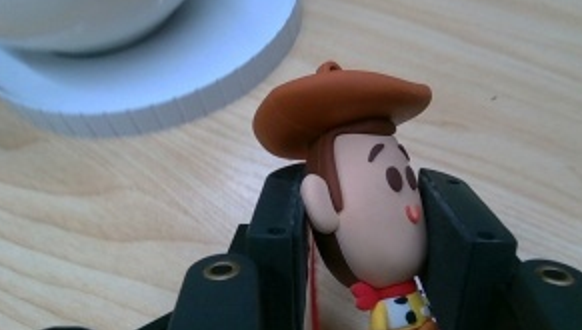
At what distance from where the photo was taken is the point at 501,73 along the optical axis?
0.202 m

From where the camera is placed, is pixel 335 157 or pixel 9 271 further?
pixel 9 271

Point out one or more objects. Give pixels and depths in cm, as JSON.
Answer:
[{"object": "small cowboy figurine", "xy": [375, 221], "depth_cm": 8.6}]

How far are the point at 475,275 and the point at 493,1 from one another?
8.35 inches

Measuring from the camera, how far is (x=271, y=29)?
0.214 meters

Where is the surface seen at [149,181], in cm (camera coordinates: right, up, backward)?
(-5.8, -0.7, -18.6)

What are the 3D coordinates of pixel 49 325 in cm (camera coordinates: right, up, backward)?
(-8.3, -5.5, -15.3)

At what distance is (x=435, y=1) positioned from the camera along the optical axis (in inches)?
9.39

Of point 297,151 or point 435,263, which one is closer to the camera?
point 435,263

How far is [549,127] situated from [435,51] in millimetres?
66

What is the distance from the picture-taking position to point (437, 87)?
0.658ft

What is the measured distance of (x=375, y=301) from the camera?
8.6cm

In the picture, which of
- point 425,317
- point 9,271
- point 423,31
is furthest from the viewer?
point 423,31

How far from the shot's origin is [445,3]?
0.778 feet

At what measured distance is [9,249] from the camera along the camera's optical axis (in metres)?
0.174

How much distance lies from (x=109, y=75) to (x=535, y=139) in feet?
0.624

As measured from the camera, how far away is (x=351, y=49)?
0.222 meters

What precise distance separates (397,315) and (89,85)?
0.177m
